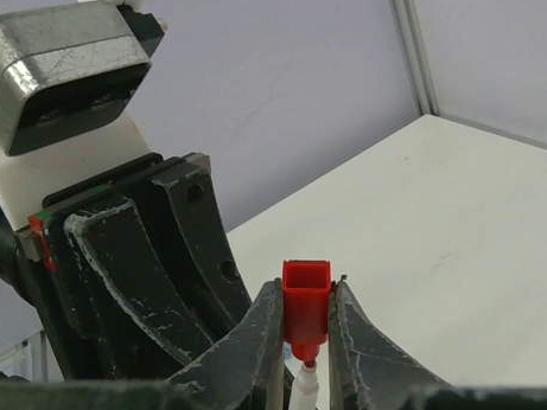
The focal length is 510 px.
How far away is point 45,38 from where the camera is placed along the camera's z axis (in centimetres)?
14.5

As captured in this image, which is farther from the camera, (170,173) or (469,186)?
(469,186)

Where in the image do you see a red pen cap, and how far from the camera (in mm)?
(306,299), 133 mm

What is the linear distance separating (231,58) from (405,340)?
49.9 centimetres

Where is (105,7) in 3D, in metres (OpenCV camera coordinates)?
(-0.049, -0.058, 0.159)

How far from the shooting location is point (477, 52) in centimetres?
77.4

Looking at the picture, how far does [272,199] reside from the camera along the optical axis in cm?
90.9

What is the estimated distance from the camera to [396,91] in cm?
93.4

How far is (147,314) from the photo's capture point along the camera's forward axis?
6.87 inches

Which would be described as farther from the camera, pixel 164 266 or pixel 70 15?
pixel 164 266

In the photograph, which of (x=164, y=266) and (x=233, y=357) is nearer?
(x=233, y=357)

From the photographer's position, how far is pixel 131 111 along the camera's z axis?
0.77 m

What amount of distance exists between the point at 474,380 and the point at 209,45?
0.58 m

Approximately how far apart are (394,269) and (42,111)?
52.3 centimetres

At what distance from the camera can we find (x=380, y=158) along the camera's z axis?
861 mm

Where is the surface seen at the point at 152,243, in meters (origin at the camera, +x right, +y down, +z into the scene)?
(-0.045, 0.015, 0.195)

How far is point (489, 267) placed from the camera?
0.56 metres

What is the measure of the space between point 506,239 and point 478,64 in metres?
0.33
